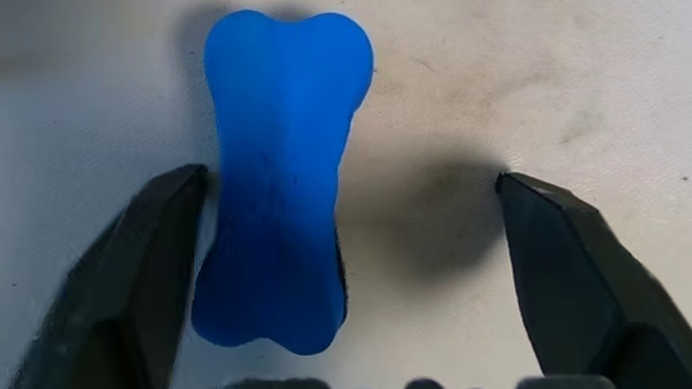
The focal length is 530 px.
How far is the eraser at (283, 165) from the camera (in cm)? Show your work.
Physical span ≈ 6.5 cm
Opposite edges: (275, 341), (290, 22)
Span in pixels = sqrt((290 - 275)^2 + (341 - 22)^2) = 319 px
Distance = focal length * physical span / span in pixels = 530 * 6.5 / 319 = 10.8 cm
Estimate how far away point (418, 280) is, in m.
0.12
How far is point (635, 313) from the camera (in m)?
0.08
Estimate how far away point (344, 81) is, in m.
0.10
